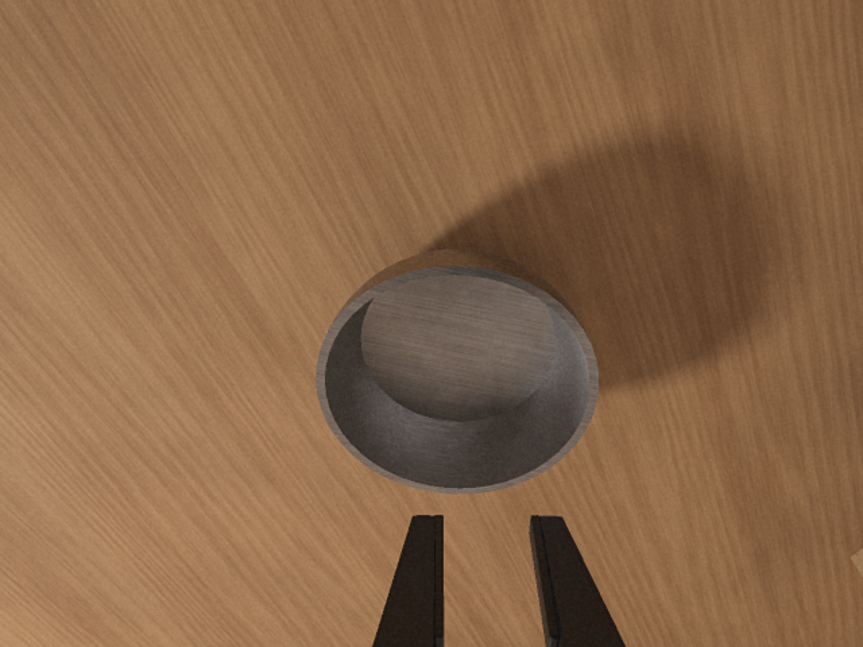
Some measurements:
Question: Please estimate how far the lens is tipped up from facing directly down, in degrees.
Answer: 31

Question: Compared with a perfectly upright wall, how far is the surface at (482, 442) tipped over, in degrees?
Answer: 21

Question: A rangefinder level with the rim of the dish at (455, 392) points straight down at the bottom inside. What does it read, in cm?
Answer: 2

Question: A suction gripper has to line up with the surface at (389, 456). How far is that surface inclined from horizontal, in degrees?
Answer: 83

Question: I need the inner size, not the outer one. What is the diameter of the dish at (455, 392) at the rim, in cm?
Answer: 7

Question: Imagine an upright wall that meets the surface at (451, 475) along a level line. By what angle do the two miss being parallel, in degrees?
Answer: 6

